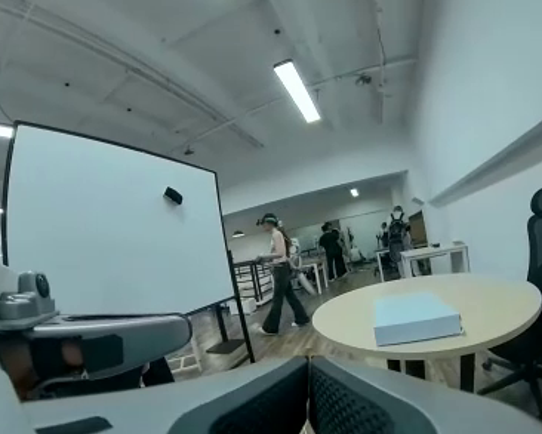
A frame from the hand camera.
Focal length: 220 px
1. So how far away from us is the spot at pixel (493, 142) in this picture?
The distance between the camera and the spot at pixel (493, 142) comes out to 3.6 feet.
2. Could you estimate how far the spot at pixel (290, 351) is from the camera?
The spot at pixel (290, 351) sits 6.8 feet from the camera.
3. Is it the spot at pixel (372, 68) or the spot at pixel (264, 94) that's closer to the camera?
Looking at the spot at pixel (372, 68) and the spot at pixel (264, 94), the camera sits closer to the spot at pixel (372, 68).
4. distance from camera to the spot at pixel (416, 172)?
The depth of the spot at pixel (416, 172) is 11.1 feet.
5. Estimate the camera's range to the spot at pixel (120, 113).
The depth of the spot at pixel (120, 113) is 10.8 feet.
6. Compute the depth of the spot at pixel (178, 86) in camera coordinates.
From the look of it, the spot at pixel (178, 86) is 9.3 feet from the camera.
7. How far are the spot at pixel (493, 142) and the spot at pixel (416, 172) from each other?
The spot at pixel (416, 172) lies at a distance from the spot at pixel (493, 142) of about 8.2 feet.
